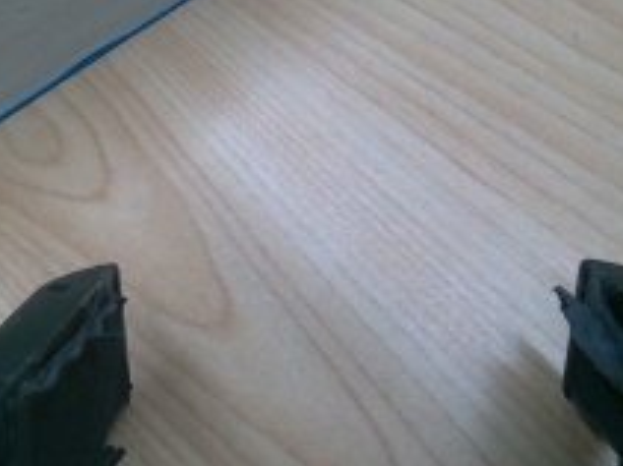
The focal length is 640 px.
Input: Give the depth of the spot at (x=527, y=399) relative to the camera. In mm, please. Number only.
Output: 104
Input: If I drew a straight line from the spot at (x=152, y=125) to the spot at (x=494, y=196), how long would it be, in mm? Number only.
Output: 70
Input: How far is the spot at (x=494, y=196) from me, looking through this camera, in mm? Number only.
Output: 125
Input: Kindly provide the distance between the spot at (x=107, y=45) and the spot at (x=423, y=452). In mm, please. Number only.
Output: 107
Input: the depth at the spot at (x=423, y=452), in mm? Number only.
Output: 98
